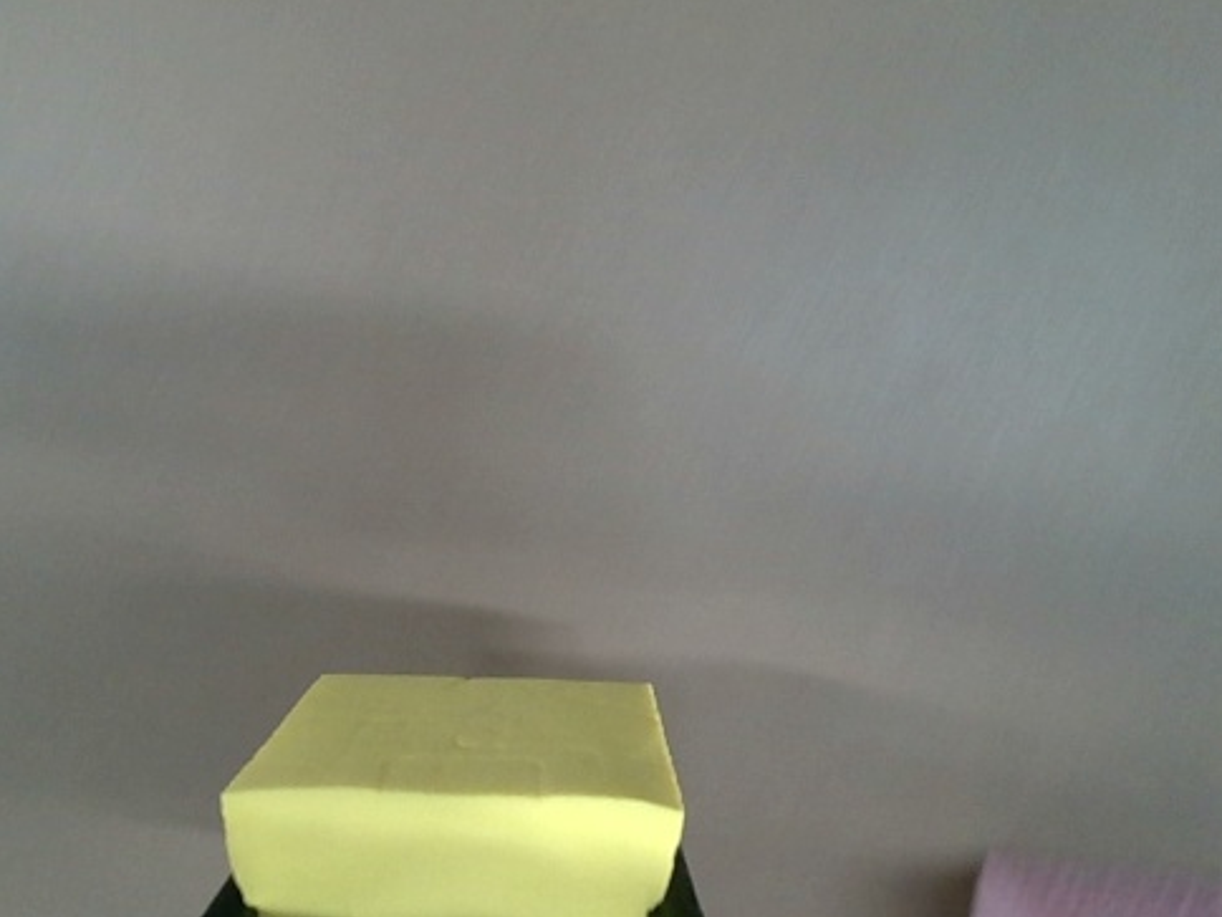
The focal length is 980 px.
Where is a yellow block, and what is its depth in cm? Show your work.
Position in the image: (453, 847)
Opposite edges: (246, 898), (660, 898)
Apparent size = 660 - 246 = 414 px
Actual size: about 5.5 cm
Distance = focal length * actual size / apparent size = 980 * 5.5 / 414 = 13.0 cm
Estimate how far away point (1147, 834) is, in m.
0.236
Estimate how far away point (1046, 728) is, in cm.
23.1
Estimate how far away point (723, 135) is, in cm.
21.0
